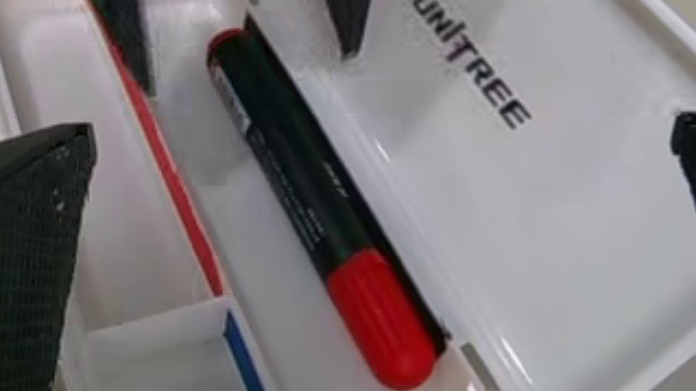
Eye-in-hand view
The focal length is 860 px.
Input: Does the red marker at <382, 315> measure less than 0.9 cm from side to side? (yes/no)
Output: No.
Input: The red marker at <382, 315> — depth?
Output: Approximately 22 cm.
